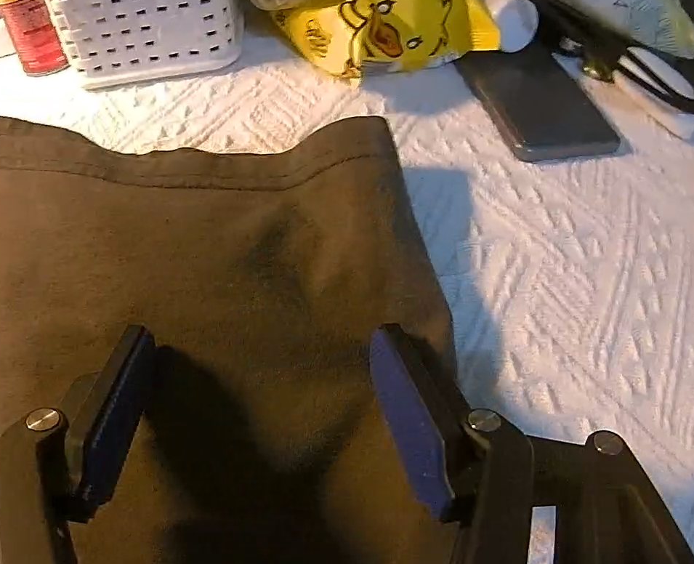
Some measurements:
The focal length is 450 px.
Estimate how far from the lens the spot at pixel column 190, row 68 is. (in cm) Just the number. 19.7
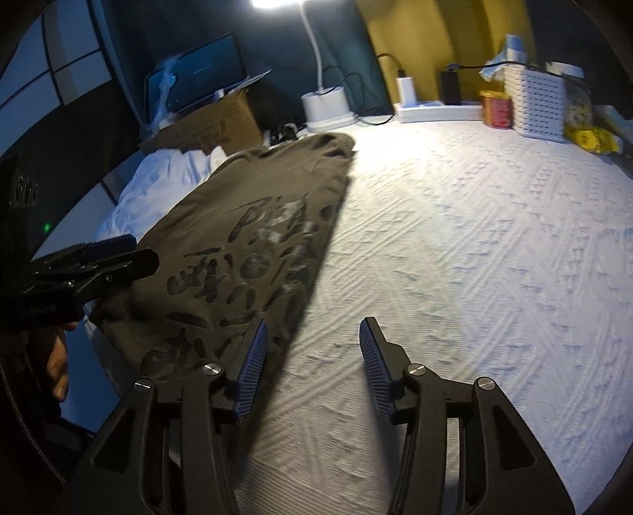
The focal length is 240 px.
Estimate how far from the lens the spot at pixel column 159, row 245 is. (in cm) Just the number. 22.3
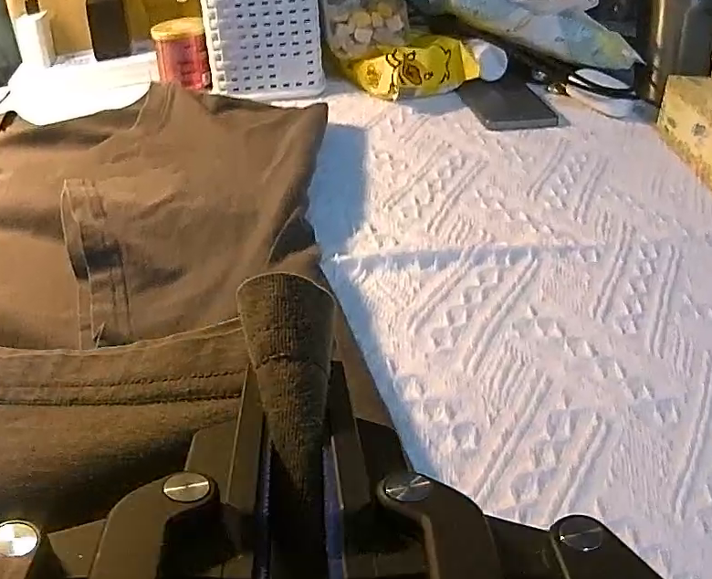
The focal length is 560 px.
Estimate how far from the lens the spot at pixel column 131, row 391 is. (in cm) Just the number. 14.5
